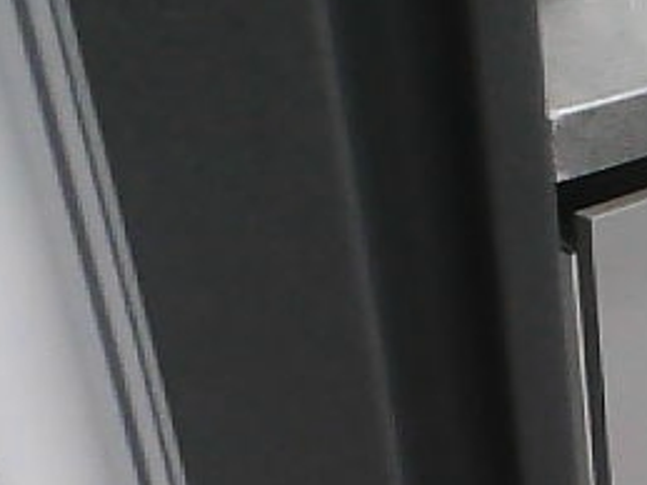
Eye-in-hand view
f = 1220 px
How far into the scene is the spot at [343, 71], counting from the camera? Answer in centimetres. Roughly 18.8 cm.
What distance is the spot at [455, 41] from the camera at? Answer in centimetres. Roughly 19.1 cm.
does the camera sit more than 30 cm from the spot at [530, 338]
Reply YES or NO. NO.
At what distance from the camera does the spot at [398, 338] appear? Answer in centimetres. Roughly 19.7 cm.
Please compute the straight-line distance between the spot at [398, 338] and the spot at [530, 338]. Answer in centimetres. Roughly 2.3 cm.
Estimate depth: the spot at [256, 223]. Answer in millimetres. Roughly 181 mm.
